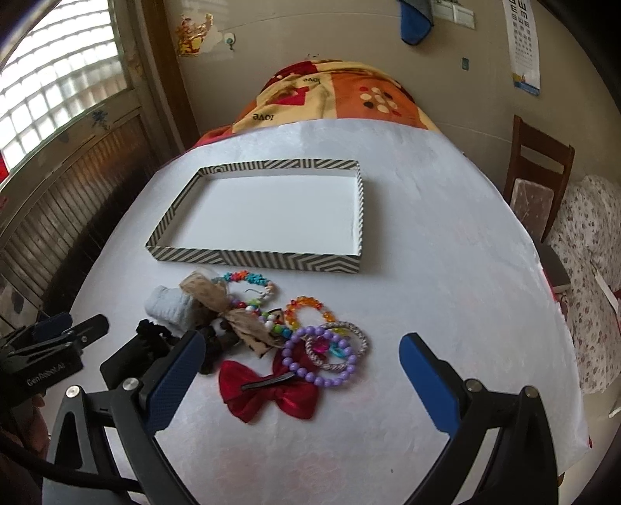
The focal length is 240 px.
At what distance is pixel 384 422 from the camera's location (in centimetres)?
18.3

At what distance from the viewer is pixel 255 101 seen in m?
0.611

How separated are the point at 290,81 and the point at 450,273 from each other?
69.4 centimetres

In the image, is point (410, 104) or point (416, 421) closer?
point (416, 421)

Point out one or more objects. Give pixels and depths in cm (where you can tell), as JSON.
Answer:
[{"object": "wooden chair", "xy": [539, 175]}, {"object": "orange bead bracelet", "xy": [306, 302]}, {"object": "brown bow", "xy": [217, 301], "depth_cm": 23.2}, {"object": "red bow clip", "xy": [268, 392], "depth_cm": 20.2}, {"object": "floral cushion", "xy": [590, 272]}, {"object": "pale blue knitted band", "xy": [170, 307]}]

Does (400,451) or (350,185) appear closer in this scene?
(400,451)

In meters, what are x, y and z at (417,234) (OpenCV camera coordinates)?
(0.177, -0.047, 0.326)

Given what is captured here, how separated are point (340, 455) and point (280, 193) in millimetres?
401

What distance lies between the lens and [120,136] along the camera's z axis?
0.482m

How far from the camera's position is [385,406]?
19.3 cm

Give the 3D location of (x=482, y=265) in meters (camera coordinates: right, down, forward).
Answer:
(0.271, 0.000, 0.277)

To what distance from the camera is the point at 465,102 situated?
0.551 meters

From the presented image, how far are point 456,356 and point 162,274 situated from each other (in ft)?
1.374

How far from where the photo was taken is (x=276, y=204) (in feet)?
1.299

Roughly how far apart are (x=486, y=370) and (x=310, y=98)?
26.17 inches

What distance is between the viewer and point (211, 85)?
2.144ft

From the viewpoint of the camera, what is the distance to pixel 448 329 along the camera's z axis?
232 millimetres

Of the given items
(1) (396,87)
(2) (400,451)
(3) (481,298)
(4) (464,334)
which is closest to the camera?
(2) (400,451)
